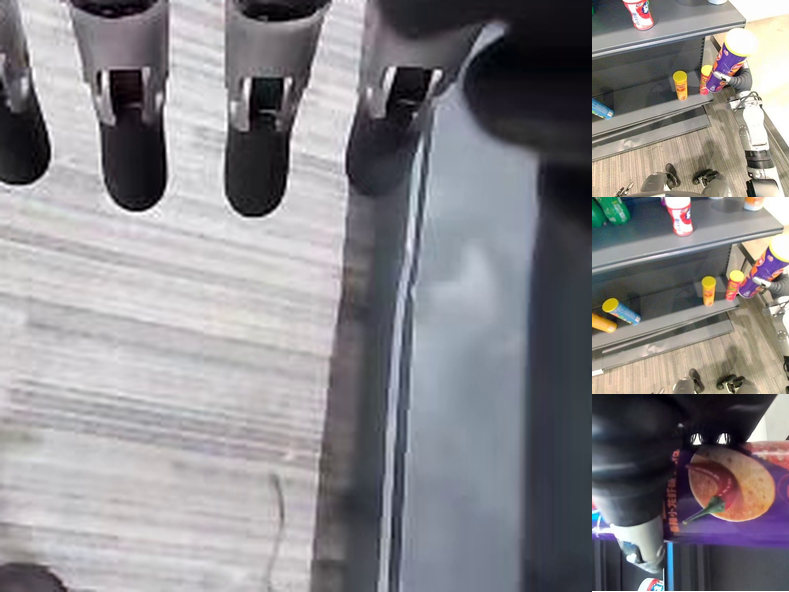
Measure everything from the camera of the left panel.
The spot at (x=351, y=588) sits 56.3 cm from the camera.
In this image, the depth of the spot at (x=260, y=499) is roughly 61.5 cm.
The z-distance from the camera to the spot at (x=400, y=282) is 56.7 cm.
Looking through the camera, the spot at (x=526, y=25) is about 6.7 cm away.
